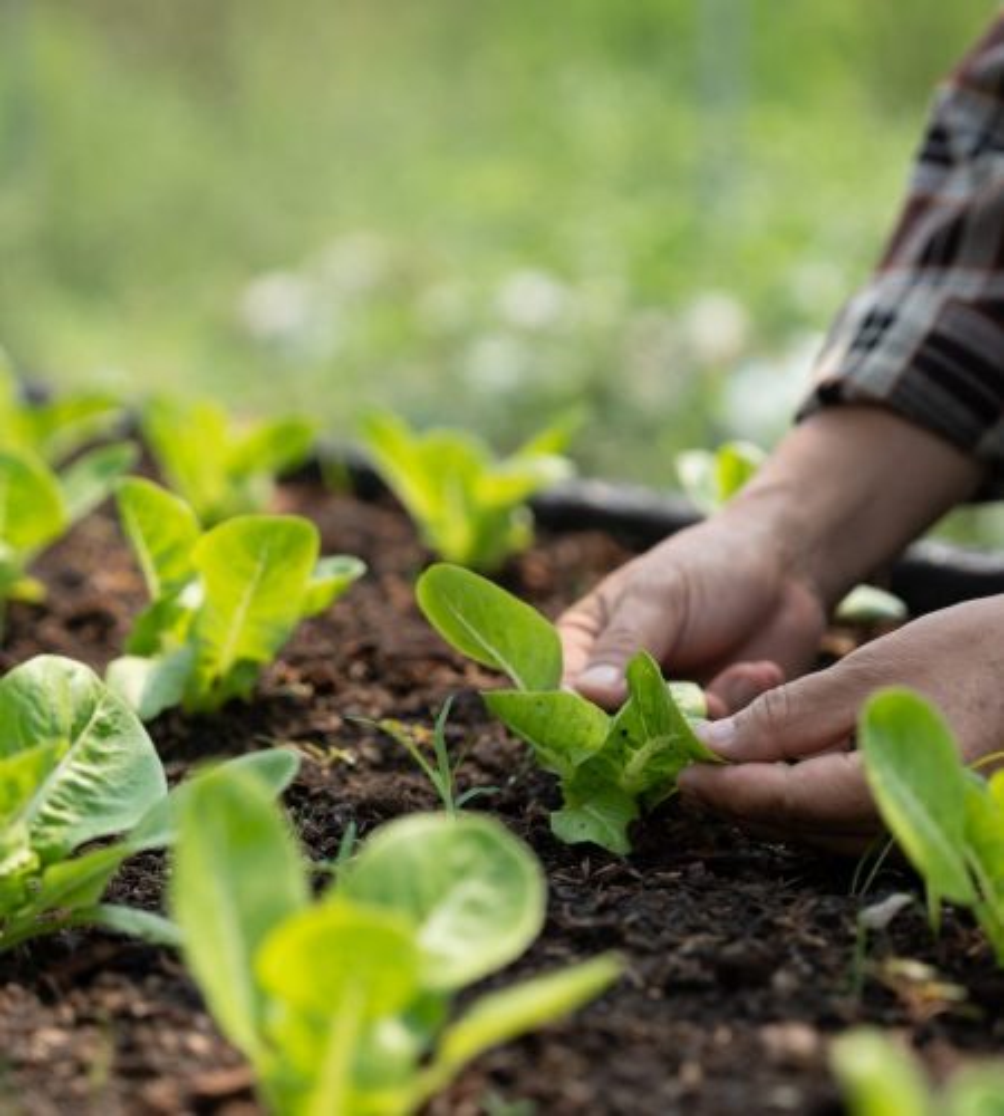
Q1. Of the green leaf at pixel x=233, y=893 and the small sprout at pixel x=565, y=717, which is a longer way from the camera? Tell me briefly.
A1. Farther: the small sprout

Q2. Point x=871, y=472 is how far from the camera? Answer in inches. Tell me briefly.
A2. 48.1 inches.

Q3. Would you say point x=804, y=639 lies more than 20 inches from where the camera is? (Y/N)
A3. Y

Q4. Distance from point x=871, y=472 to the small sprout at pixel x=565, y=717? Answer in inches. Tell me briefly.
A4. Somewhere around 11.7 inches.

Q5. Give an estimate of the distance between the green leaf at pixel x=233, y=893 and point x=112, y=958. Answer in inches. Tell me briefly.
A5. Somewhere around 4.9 inches.

